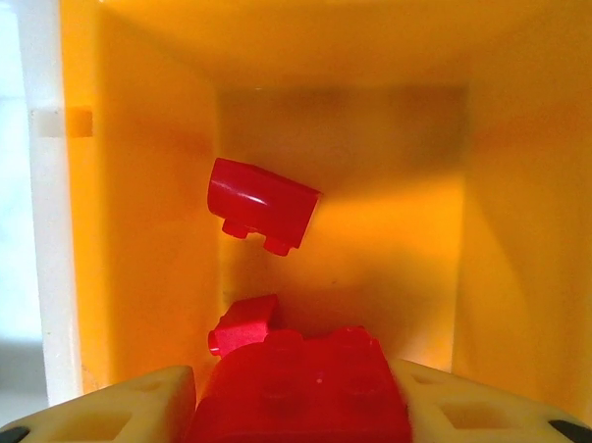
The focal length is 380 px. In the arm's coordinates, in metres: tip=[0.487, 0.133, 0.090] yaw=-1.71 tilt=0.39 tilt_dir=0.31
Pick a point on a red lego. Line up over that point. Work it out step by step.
Red lego: pixel (297, 426)
Where the gripper would land: (285, 380)
Error right in the image ≈ 0.007 m
Error up in the image ≈ 0.004 m
Image right, in the arm's axes = (cos(yaw), sin(yaw)) = (cos(-1.71), sin(-1.71)) = (-0.139, -0.990)
Image up, in the arm's axes = (-sin(yaw), cos(yaw)) = (0.990, -0.139)
Move = error right × image right + error up × image up = 0.007 × (-0.139, -0.990) + 0.004 × (0.990, -0.139) = (0.003, -0.007) m
Goal = tip + move = (0.487, 0.133) + (0.003, -0.007) = (0.490, 0.126) m
Distance to move = √(0.003² + (-0.007)²) = 0.008 m
Lined up before moving (within 0.02 m)? 0.008 < 0.02, so yes
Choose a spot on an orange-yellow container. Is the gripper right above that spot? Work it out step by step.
Orange-yellow container: pixel (141, 196)
Where the gripper would land: (285, 380)
Error right in the image ≈ -0.044 m
Error up in the image ≈ 0.046 m
Image right, in the arm's axes = (cos(yaw), sin(yaw)) = (cos(-1.71), sin(-1.71)) = (-0.139, -0.990)
Image up, in the arm's axes = (-sin(yaw), cos(yaw)) = (0.990, -0.139)
Move = error right × image right + error up × image up = -0.044 × (-0.139, -0.990) + 0.046 × (0.990, -0.139) = (0.052, 0.037) m
Goal = tip + move = (0.487, 0.133) + (0.052, 0.037) = (0.539, 0.170) m
Distance to move = √(0.052² + 0.037²) = 0.064 m
Lined up (within 0.02 m)? 0.064 ≥ 0.02, so no
